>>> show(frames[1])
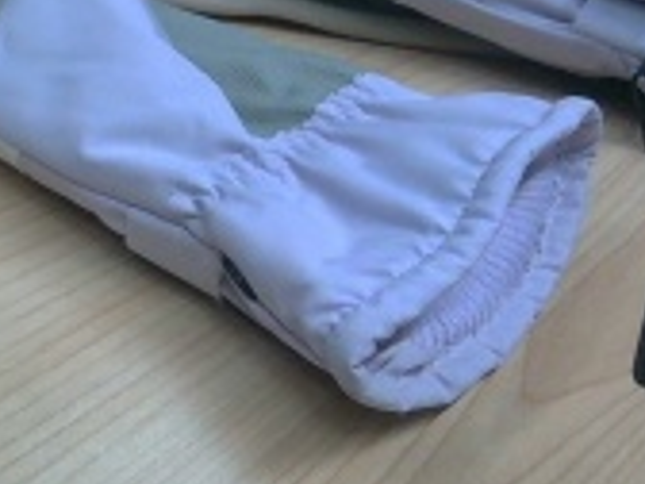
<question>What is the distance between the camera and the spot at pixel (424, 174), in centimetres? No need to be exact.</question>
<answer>about 19 centimeters</answer>
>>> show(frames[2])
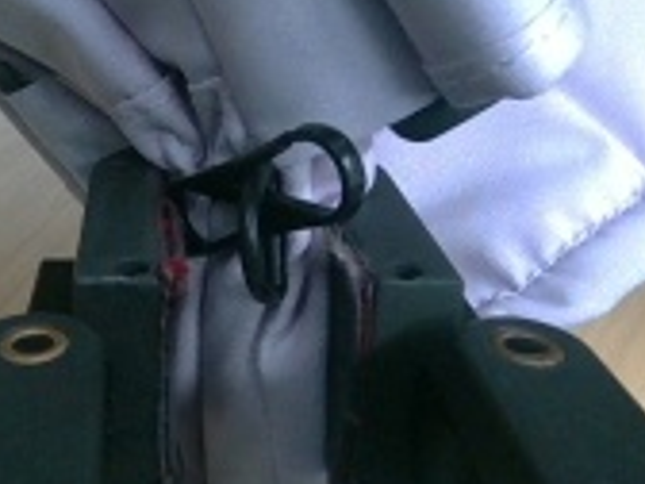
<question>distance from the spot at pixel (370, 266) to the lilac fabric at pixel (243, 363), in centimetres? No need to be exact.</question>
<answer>about 2 centimeters</answer>
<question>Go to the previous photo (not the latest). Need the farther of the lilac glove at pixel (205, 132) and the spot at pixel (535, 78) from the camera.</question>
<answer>the spot at pixel (535, 78)</answer>
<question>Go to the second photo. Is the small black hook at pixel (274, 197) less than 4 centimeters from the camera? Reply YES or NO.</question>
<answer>NO</answer>
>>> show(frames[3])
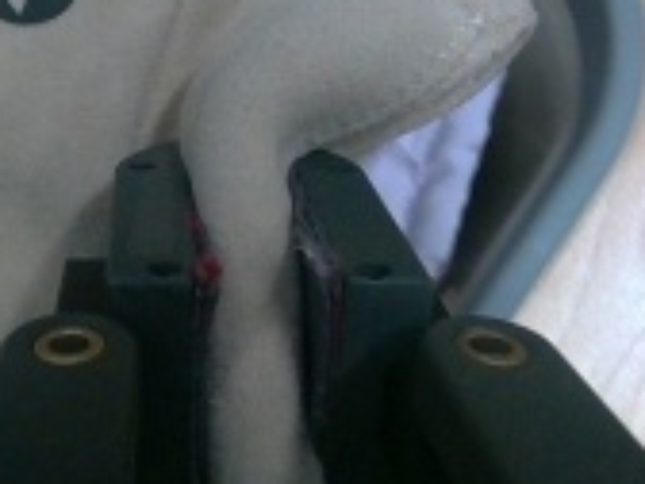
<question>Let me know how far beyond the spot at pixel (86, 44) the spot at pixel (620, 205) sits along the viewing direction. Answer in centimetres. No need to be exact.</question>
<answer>about 8 centimeters</answer>
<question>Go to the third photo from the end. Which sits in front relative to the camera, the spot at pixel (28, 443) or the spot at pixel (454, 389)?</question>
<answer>the spot at pixel (28, 443)</answer>
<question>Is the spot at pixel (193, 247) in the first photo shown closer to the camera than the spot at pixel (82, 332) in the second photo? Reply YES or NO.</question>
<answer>NO</answer>
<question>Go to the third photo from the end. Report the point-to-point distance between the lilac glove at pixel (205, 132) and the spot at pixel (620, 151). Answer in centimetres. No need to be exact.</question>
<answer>about 16 centimeters</answer>
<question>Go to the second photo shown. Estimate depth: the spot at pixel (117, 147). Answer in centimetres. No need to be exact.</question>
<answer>about 10 centimeters</answer>
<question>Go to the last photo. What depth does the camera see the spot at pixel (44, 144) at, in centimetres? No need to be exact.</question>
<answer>about 13 centimeters</answer>
